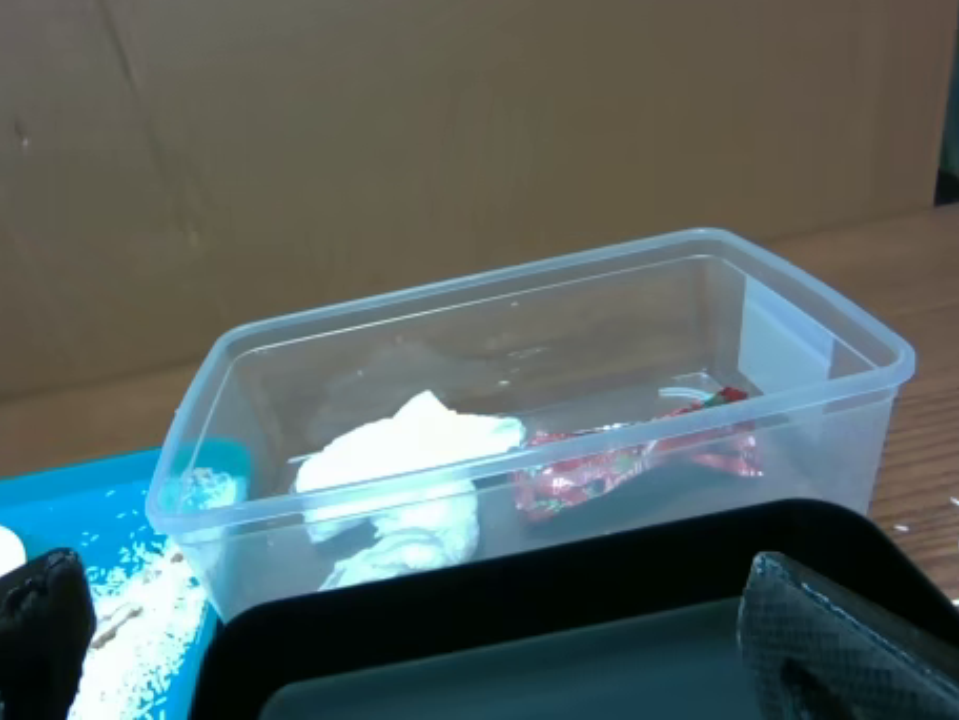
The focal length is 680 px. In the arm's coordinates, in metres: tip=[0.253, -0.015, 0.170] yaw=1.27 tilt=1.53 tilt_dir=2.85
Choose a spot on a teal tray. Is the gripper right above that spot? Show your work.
Teal tray: at (70, 508)
Where the gripper would land: below the image
Offset right in the image ≈ -0.274 m
Offset up in the image ≈ 0.285 m
Image right, in the arm's axes = (cos(yaw), sin(yaw)) = (cos(1.27), sin(1.27)) = (0.296, 0.955)
Image up, in the arm's axes = (-sin(yaw), cos(yaw)) = (-0.955, 0.296)
Move = offset right * image right + offset up * image up = -0.274 * (0.296, 0.955) + 0.285 * (-0.955, 0.296) = (-0.353, -0.177) m
Goal = tip + move = (0.253, -0.015) + (-0.353, -0.177) = (-0.100, -0.192) m
Distance to move = sqrt((-0.353)^2 + (-0.177)^2) = 0.395 m
Lined up (within 0.02 m)? 0.395 >= 0.02, so no
